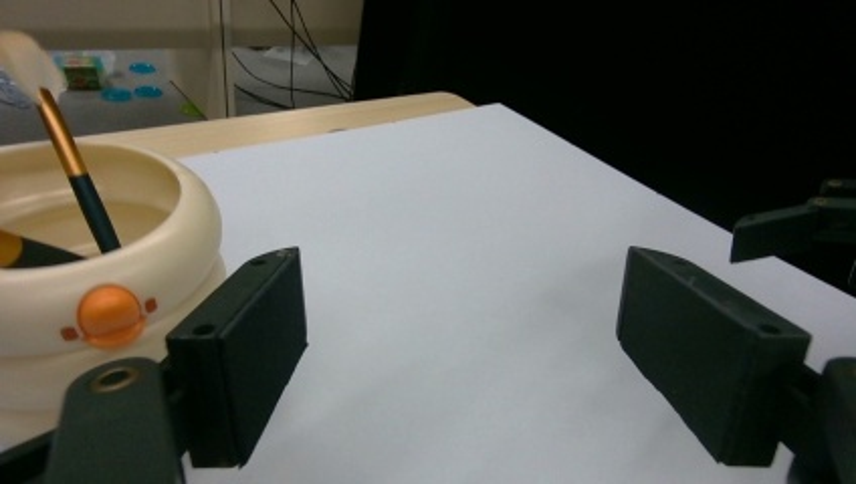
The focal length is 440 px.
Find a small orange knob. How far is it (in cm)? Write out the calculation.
Position in the image: (112, 319)
Opposite edges: (100, 286), (119, 345)
Size in the image = √((119 - 100)² + (345 - 286)²) = 62 px
Real size ≈ 2.1 cm
Depth = focal length · real size / size in the image = 440 · 2.1 / 62 = 14.9 cm
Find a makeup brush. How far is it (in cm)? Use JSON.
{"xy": [27, 65], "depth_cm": 16.8}
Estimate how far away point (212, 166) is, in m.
0.36
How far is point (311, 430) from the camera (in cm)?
21.1
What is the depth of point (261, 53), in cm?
240.0
